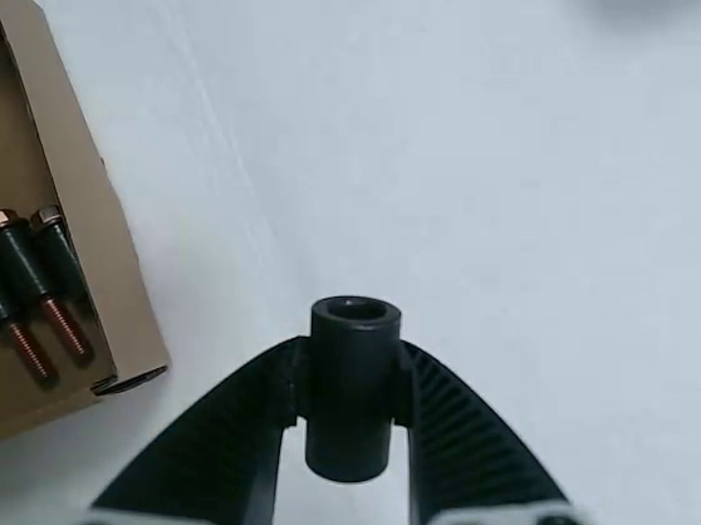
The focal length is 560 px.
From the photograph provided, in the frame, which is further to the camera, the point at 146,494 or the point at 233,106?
the point at 233,106

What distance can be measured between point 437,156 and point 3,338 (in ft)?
0.706

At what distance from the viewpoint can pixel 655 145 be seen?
24.6 centimetres

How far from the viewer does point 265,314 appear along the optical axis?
0.256 m

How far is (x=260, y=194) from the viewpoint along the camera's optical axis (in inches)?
10.21

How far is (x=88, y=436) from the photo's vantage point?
0.260 metres

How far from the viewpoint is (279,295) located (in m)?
0.256

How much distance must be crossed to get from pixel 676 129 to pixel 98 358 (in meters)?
0.277

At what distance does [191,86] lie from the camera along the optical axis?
0.867ft

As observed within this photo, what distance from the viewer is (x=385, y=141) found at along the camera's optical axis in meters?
0.256

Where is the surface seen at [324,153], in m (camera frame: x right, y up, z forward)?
(-0.012, 0.049, 0.258)

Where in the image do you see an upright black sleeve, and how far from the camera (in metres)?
[353,382], 0.126 metres

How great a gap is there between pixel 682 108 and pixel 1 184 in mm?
307

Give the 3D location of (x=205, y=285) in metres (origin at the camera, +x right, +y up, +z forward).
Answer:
(-0.066, -0.011, 0.259)

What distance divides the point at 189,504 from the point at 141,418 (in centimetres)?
19.2

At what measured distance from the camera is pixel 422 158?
0.254 m

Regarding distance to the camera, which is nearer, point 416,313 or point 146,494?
point 146,494

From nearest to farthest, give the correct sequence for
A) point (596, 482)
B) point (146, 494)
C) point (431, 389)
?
1. point (146, 494)
2. point (431, 389)
3. point (596, 482)
